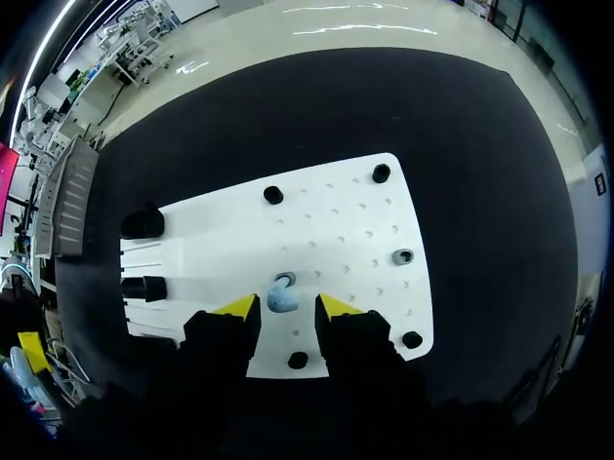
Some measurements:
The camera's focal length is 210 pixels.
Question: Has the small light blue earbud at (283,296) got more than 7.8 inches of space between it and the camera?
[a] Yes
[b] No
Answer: b

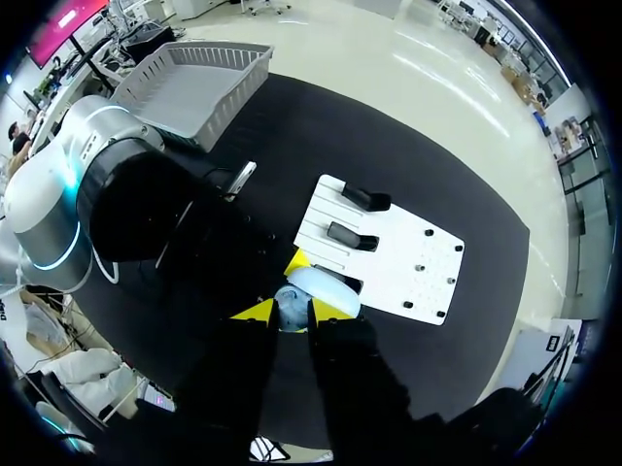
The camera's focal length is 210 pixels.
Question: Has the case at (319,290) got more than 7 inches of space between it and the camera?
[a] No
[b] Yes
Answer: a

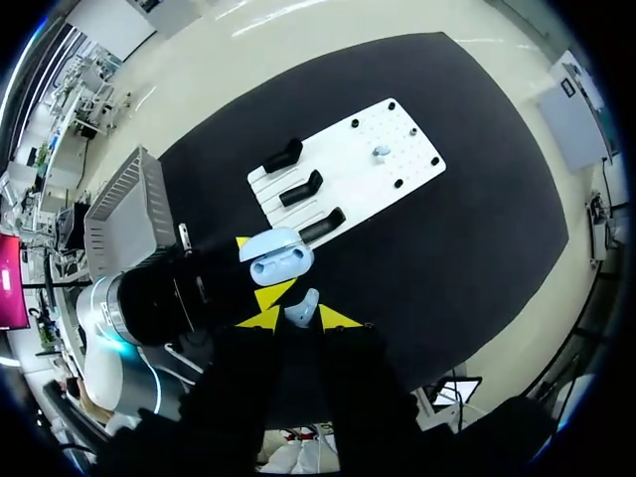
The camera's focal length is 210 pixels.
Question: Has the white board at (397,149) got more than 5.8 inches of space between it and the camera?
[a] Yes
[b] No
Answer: a

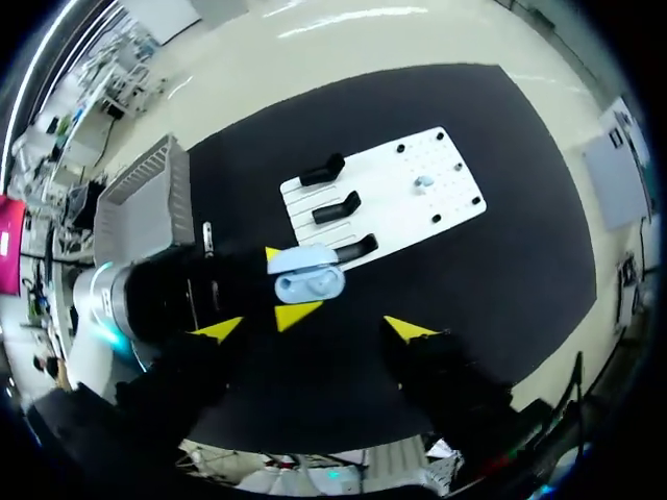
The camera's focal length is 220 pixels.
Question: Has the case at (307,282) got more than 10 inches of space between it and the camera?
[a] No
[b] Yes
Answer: a

